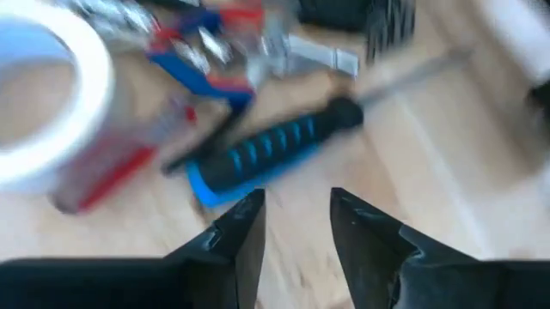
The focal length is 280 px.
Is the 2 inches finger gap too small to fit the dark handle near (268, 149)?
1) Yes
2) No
2
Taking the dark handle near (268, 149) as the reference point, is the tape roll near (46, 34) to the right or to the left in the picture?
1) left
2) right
1
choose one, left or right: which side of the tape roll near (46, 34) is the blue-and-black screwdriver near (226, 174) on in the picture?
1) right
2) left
1
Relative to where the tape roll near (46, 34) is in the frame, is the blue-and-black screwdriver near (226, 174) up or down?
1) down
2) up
1
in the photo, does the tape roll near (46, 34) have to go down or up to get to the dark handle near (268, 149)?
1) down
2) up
1
